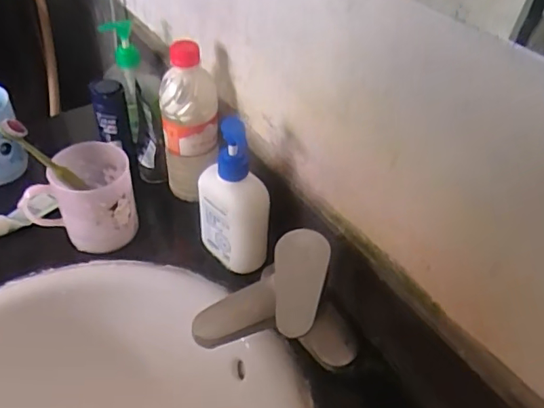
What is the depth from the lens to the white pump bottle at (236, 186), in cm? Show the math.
Opposite edges: (234, 115), (233, 272)
Physical size across the line of sight ≈ 16.7 cm
Size in the image = √((234 − 233)² + (272 − 115)²) = 157 px
Focal length ≈ 530 px
Distance from the camera = focal length × physical size ÷ size in the image = 530 × 16.7 ÷ 157 = 56.4 cm
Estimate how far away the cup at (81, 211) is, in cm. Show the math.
Opposite edges: (17, 204), (136, 205)
Physical size across the line of sight ≈ 13.7 cm
Size in the image = √((136 − 17)² + (205 − 204)²) = 119 px
Distance from the camera = focal length × physical size ÷ size in the image = 530 × 13.7 ÷ 119 = 61.0 cm
